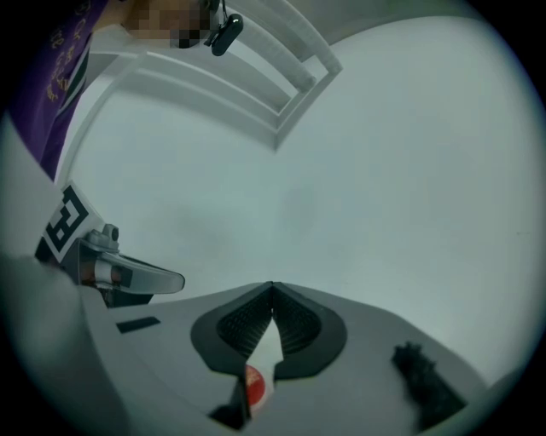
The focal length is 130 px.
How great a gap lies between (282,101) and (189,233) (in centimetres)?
106.2

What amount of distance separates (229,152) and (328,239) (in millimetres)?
597

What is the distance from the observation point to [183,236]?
1.414 ft

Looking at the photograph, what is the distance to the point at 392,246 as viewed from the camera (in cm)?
29.4

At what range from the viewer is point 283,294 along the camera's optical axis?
0.284 feet

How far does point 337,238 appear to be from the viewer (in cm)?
42.7

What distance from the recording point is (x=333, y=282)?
40.9 centimetres

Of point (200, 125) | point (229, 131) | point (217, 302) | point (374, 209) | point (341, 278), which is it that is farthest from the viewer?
point (229, 131)

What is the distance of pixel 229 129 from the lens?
57.4 centimetres

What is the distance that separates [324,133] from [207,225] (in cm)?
66.4

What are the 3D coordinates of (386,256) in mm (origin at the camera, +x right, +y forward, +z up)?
(332, 300, -118)

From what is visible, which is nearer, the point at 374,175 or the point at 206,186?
the point at 374,175

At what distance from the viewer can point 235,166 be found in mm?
595

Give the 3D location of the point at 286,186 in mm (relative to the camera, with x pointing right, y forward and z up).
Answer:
(62, 656, 161)

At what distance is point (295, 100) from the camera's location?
70.2 cm

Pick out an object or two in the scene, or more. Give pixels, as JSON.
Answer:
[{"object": "apple", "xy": [253, 381]}]

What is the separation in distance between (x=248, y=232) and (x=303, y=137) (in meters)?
0.574

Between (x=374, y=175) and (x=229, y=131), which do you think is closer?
(x=374, y=175)
